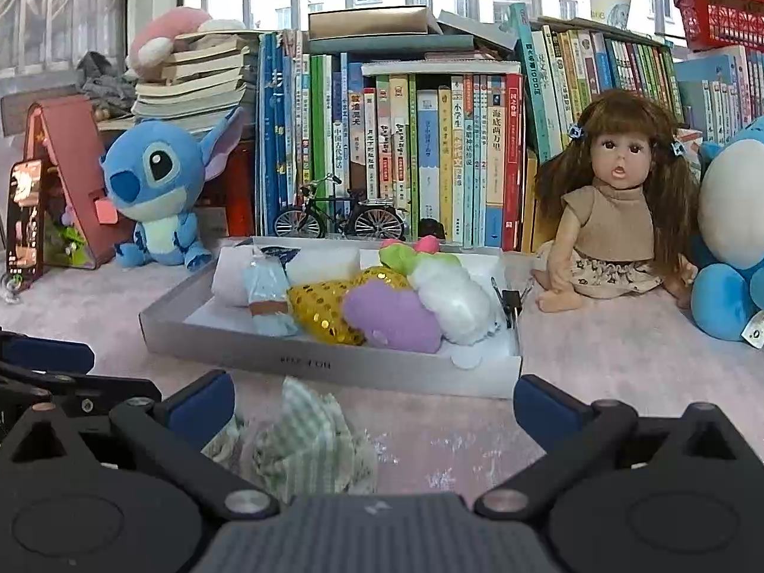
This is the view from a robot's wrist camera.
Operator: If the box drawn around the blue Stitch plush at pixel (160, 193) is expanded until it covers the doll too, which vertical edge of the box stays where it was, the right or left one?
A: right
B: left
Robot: B
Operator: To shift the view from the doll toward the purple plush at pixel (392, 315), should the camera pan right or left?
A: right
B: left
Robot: B
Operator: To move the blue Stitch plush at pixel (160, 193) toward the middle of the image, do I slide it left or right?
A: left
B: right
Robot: B
